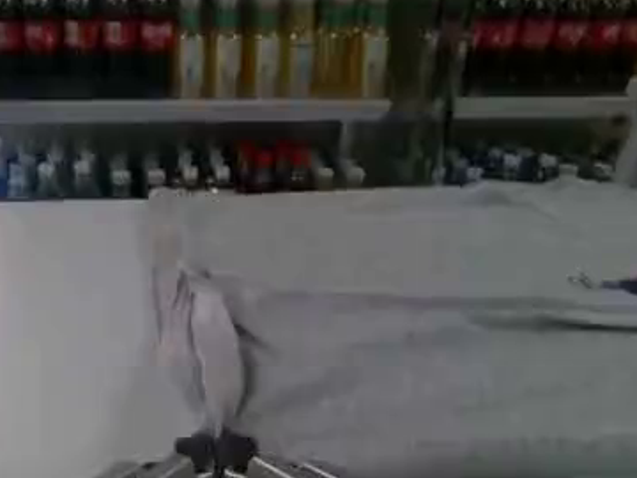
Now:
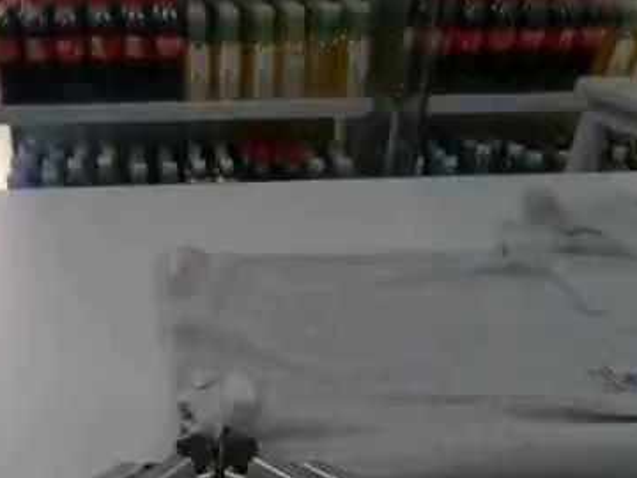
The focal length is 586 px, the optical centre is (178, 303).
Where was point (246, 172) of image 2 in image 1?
[245, 183]
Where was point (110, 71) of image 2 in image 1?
[88, 62]
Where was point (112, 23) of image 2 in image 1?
[91, 6]
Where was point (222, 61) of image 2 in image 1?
[218, 53]
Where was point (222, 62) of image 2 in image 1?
[218, 55]
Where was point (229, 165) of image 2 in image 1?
[224, 174]
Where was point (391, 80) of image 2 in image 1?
[412, 80]
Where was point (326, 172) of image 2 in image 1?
[335, 184]
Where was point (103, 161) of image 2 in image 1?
[80, 168]
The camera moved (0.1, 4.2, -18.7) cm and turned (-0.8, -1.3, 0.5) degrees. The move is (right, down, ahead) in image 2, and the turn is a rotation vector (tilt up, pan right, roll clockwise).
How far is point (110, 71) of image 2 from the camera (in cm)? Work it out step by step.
Match in image 1: (88, 62)
Lens distortion: small
With the camera's turn undone = (88, 62) rotated by (0.8, 1.3, -0.5) degrees = (99, 54)
Disparity in y = 54 − 71 = -17 px
Pixels from centre = 54 − 303 = -249 px
Depth = (focal length × move down − pixels from centre × move ahead) ÷ disparity = (586 × 4.2 − (-249) × (-18.7)) ÷ (-17) = (2461.2 − 4656.3) ÷ (-17) = -2195.1 ÷ (-17) = 129.1 cm
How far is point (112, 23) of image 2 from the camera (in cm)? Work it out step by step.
Match in image 1: (91, 6)
Lens distortion: small
With the camera's turn undone = (91, 6) rotated by (0.8, 1.3, -0.5) degrees = (101, -3)
Disparity in y = -3 − 23 = -26 px
Pixels from centre = -3 − 303 = -306 px
Depth = (focal length × move down − pixels from centre × move ahead) ÷ disparity = (586 × 4.2 − (-306) × (-18.7)) ÷ (-26) = (2461.2 − 5722.2) ÷ (-26) = -3261 ÷ (-26) = 125.4 cm
